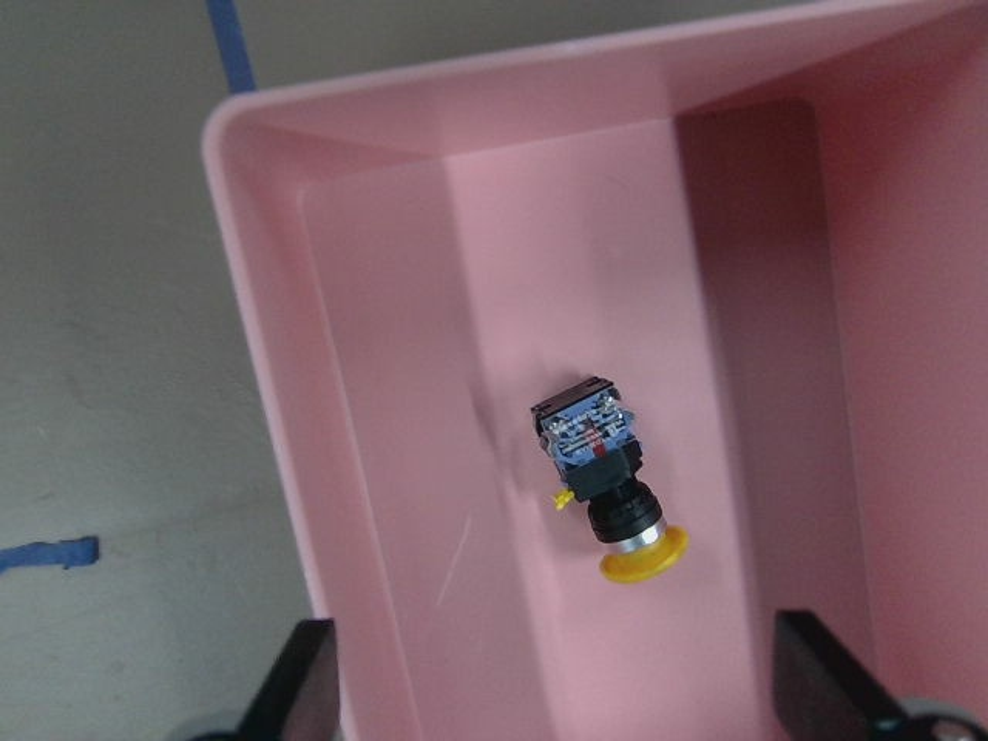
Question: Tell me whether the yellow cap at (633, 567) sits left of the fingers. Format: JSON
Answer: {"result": false}

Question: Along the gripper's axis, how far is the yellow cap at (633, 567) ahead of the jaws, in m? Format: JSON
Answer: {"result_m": 0.121}

